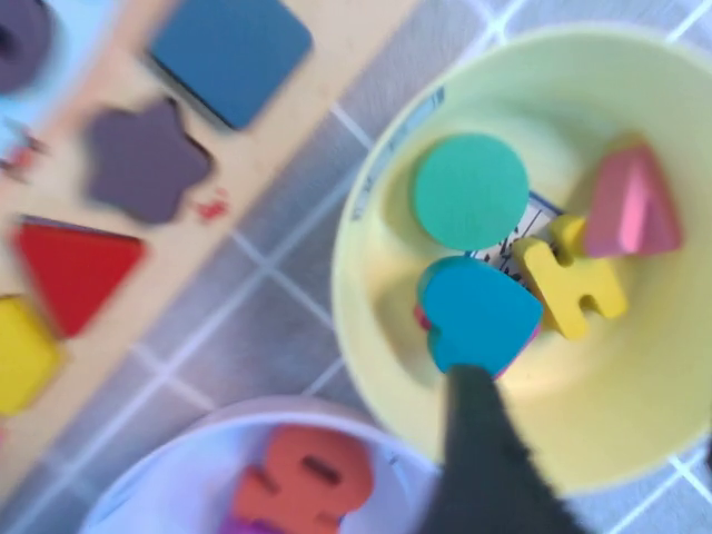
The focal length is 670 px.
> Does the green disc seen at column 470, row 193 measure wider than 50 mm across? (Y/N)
N
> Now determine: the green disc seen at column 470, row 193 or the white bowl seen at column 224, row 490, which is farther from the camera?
white bowl
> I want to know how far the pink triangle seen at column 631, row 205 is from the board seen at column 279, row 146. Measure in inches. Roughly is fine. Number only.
4
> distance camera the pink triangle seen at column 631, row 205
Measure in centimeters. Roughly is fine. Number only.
20
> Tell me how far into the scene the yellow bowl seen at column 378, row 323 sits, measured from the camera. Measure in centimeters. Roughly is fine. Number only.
22
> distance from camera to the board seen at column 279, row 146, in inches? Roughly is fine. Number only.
8
